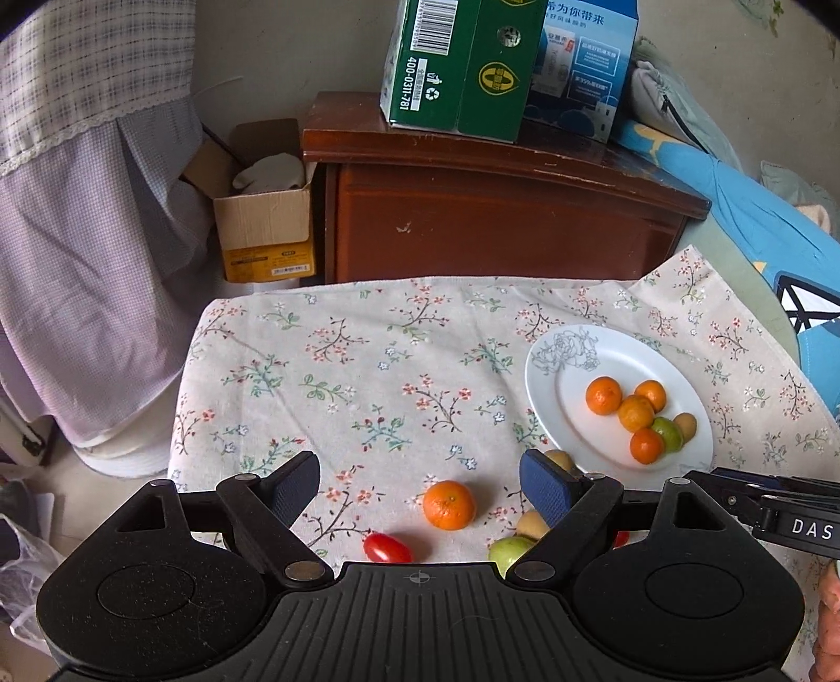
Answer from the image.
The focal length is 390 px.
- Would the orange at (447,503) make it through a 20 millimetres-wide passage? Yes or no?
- no
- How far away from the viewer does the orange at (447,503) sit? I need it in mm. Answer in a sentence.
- The distance from the camera to the orange at (447,503) comes out to 224 millimetres.
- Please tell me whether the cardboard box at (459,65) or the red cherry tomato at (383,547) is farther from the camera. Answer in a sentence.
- In terms of distance to the camera, between the cardboard box at (459,65) and the red cherry tomato at (383,547) the larger belongs to the cardboard box.
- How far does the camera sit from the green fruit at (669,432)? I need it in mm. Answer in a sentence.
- As far as I can tell, the green fruit at (669,432) is 281 millimetres from the camera.
